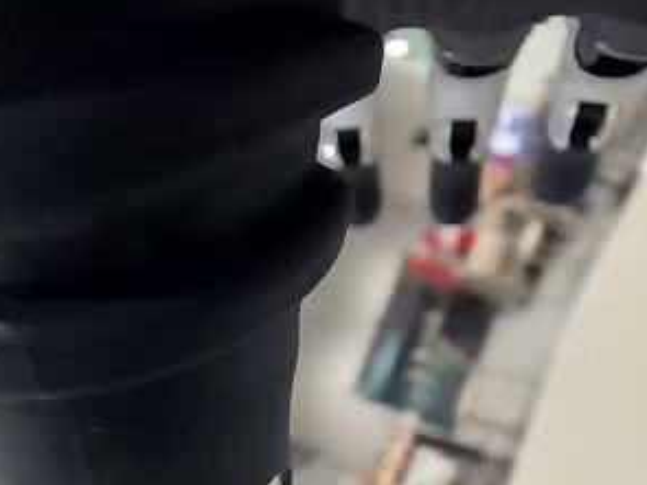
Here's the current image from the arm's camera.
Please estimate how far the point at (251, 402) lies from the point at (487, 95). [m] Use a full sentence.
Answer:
The direct distance between the point at (251, 402) and the point at (487, 95) works out to 0.110 m.
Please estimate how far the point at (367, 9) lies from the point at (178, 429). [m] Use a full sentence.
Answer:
The direct distance between the point at (367, 9) and the point at (178, 429) works out to 0.051 m.
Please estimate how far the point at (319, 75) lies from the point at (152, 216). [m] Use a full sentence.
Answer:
The direct distance between the point at (319, 75) and the point at (152, 216) works out to 0.018 m.
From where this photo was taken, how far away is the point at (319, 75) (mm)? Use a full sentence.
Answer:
Measured from the camera, the point at (319, 75) is 58 mm away.
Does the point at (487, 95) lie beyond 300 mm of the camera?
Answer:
Nope
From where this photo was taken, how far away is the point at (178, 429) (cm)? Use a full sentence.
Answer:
In this image, the depth of the point at (178, 429) is roughly 6.5 cm.
